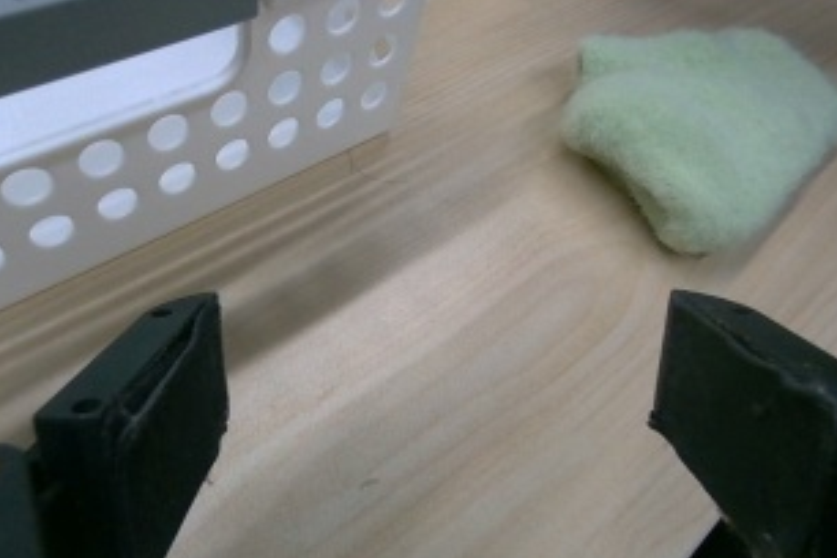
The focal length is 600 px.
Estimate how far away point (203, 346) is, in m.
0.087
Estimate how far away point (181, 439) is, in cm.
7.8
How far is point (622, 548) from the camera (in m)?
0.134
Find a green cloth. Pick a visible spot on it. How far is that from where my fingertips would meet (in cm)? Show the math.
Where the fingertips would meet: pixel (447, 321), depth: about 11.4 cm
Green cloth: pixel (709, 116), depth: about 18.7 cm
Ahead = object depth - fingertip depth = 18.7 - 11.4 = 7.3 cm
Right of the fingertips: about 9.0 cm
Down from the fingertips: about -6.0 cm
Total distance = sqrt(ahead^2 + right^2 + down^2) = sqrt(7.3^2 + 9.0^2 + (-6.0)^2) = 13.0 cm
